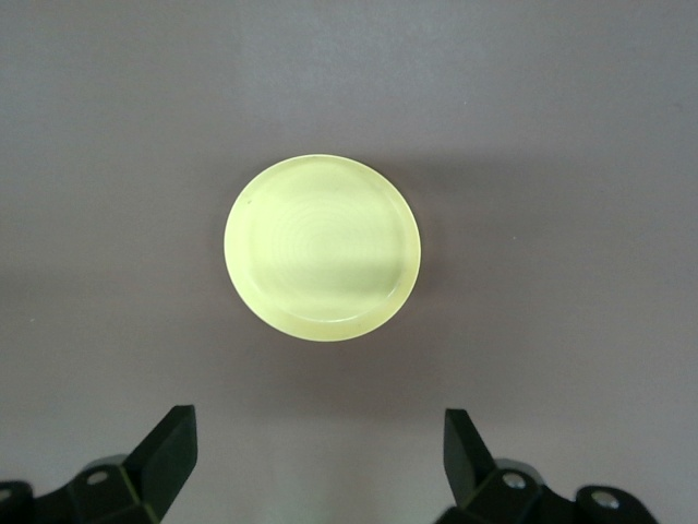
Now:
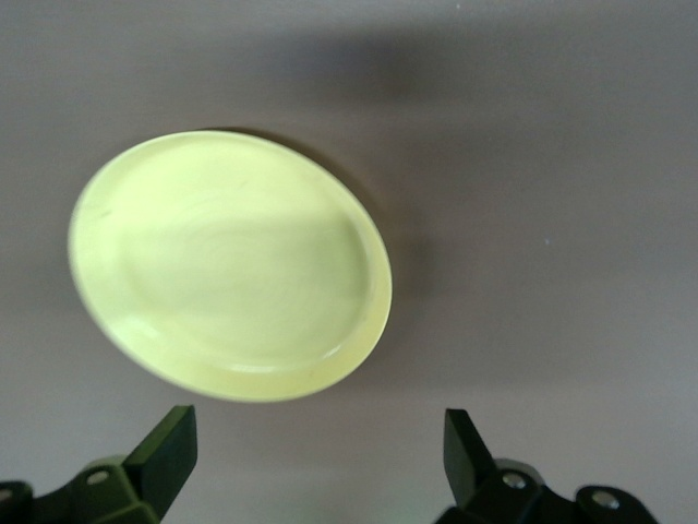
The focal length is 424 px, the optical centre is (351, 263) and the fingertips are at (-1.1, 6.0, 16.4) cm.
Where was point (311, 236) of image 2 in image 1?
[372, 224]
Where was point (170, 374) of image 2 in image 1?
[263, 318]
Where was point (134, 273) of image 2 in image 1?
[255, 244]
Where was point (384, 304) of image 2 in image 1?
[413, 274]
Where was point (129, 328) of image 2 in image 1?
[244, 283]
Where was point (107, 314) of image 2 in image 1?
[233, 273]
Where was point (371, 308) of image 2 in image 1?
[404, 277]
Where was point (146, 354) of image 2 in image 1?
[251, 302]
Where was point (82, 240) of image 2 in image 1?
[232, 217]
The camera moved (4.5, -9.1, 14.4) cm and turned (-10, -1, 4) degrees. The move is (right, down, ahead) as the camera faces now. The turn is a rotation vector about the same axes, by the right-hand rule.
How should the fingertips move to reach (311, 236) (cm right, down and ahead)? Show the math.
Match in image 1: (372, 224)
Lens distortion: small
With the camera's turn undone = (372, 224) rotated by (10, 1, -4) degrees = (375, 146)
Parallax in y = 146 − 236 = -90 px
Pixels from centre = 146 − 263 = -117 px
Depth = (focal length × move down − pixels from centre × move ahead) / parallax = (424 × (-9.1) − (-117) × 14.4) / (-90) = (-3858.4 − (-1684.8)) / (-90) = -2173.6 / (-90) = 24.2 cm
Right of the camera = (x − centre x) × depth / focal length = (311 − 351) × 24.2 / 424 = -2.3 cm
Down from the camera = (y − centre y) × depth / focal length = (236 − 263) × 24.2 / 424 = -1.5 cm
Offset = (right, down, depth) − fingertips = (-2.3, -1.5, 24.2) − (-1.1, 6.0, 16.4) = (-1.2, -7.5, 7.8) cm
Is that point where the fingertips would close? no
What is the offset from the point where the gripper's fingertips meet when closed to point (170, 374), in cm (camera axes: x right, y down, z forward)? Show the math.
Match in image 1: (263, 318)
Lens distortion: small
With the camera's turn undone = (263, 318) rotated by (10, 1, -4) degrees = (273, 249)
Parallax in y = 249 − 374 = -125 px
Pixels from centre = 249 − 263 = -14 px
Depth = (focal length × move down − pixels from centre × move ahead) / parallax = (424 × (-9.1) − (-14) × 14.4) / (-125) = (-3858.4 − (-201.6)) / (-125) = -3656.8 / (-125) = 29.3 cm
Right of the camera ≈ -12.6 cm
Down from the camera ≈ 7.8 cm
Offset = (right, down, depth) − fingertips = (-12.6, 7.8, 29.3) − (-1.1, 6.0, 16.4) = (-11.5, 1.8, 12.9) cm
Is that point where the fingertips would close? no
